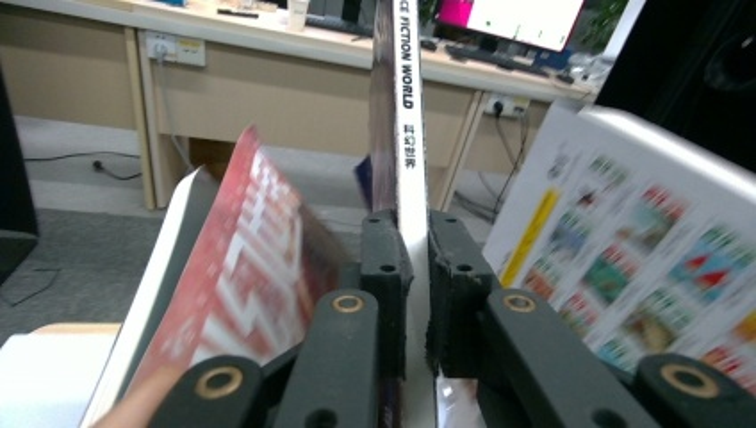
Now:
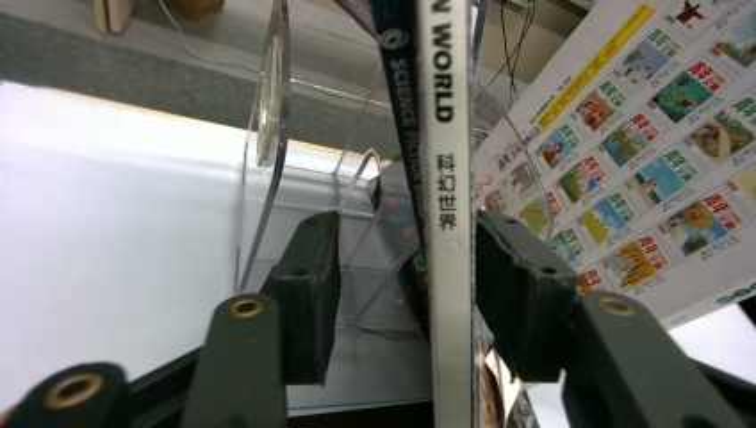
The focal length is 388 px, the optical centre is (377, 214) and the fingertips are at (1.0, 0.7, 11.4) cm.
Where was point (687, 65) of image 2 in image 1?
[600, 248]
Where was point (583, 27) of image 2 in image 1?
[508, 209]
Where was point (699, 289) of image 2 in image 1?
out of view
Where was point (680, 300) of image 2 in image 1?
out of view
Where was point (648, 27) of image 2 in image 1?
[559, 210]
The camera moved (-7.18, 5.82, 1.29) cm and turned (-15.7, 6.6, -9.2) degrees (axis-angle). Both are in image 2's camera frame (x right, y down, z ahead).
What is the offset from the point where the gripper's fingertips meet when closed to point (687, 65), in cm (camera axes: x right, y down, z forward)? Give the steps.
Same point in image 1: (600, 248)
Lens distortion: small
Corrected for the turn = (600, 248) rotated by (15.7, -6.6, 9.2) degrees = (545, 172)
Parallax in x = 545 - 687 = -142 px
Pixels from centre = 545 - 377 = 168 px
Depth = (focal length * move right - pixels from centre * move ahead) / parallax = (388 * (-7.18) - 168 * 1.29) / (-142) = (-2785.84 - 216.72) / (-142) = -3002.56 / (-142) = 21.1 cm
Right of the camera ≈ 17.1 cm
Down from the camera ≈ -8.3 cm
Offset = (right, down, depth) - fingertips = (17.1, -8.3, 21.1) - (1.0, 0.7, 11.4) = (16.1, -9.0, 9.7) cm
If I closed now, would that point be between the fingertips? no
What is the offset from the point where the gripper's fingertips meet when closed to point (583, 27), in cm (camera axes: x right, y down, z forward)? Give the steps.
Same point in image 1: (508, 209)
Lens distortion: small
Corrected for the turn = (508, 209) rotated by (15.7, -6.6, 9.2) degrees = (471, 120)
Parallax in x = 471 - 583 = -112 px
Pixels from centre = 471 - 377 = 94 px
Depth = (focal length * move right - pixels from centre * move ahead) / parallax = (388 * (-7.18) - 94 * 1.29) / (-112) = (-2785.84 - 121.26) / (-112) = -2907.1 / (-112) = 26.0 cm
Right of the camera ≈ 14.0 cm
Down from the camera ≈ -12.7 cm
Offset = (right, down, depth) - fingertips = (14.0, -12.7, 26.0) - (1.0, 0.7, 11.4) = (13.0, -13.4, 14.6) cm
If I closed now, would that point be between the fingertips? no
